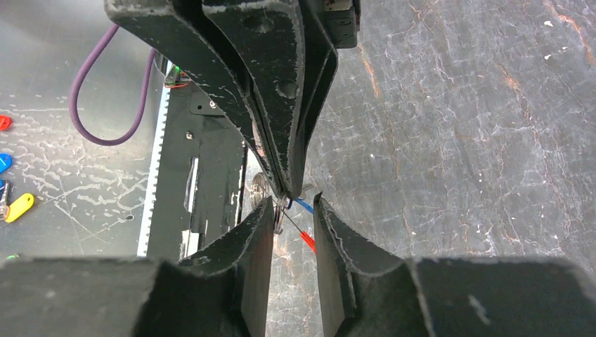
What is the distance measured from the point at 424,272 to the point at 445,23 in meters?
0.464

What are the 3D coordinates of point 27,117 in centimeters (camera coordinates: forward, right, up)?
(43.8, -39.2, 7.6)

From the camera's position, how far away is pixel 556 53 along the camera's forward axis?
1.254ft

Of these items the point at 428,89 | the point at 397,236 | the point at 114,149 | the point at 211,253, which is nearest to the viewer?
the point at 211,253

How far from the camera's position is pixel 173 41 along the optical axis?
0.087m

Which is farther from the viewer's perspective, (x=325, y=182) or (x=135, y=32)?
(x=325, y=182)

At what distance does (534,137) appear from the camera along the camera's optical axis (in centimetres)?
36.7

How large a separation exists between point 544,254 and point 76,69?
0.663 m

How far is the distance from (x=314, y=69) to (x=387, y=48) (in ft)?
1.043

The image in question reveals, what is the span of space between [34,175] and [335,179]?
41.7 cm

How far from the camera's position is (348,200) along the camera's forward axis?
1.232ft

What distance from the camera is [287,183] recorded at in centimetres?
15.7

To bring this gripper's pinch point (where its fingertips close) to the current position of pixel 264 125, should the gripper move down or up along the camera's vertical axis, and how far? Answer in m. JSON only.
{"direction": "up", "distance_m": 0.035}

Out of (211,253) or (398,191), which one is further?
(398,191)

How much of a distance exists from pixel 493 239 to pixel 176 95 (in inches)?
17.36

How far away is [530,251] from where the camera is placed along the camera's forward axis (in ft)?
1.132

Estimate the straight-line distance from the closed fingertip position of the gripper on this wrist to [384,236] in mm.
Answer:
248

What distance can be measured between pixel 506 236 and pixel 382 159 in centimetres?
16.6

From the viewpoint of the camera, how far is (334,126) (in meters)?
0.394

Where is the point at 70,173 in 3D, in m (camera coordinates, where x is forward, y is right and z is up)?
(0.416, -0.312, -0.006)

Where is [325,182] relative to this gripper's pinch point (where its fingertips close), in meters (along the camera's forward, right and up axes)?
(0.233, 0.037, 0.001)

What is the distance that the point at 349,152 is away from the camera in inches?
15.20

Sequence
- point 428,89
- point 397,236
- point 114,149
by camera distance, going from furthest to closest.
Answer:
point 114,149
point 428,89
point 397,236

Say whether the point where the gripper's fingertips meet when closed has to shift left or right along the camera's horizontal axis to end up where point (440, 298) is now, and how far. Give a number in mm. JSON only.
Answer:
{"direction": "right", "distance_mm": 16}

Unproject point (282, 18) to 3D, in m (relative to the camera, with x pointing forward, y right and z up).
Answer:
(0.073, -0.003, 0.036)

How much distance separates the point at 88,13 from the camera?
18.17 inches

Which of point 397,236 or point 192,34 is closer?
point 192,34
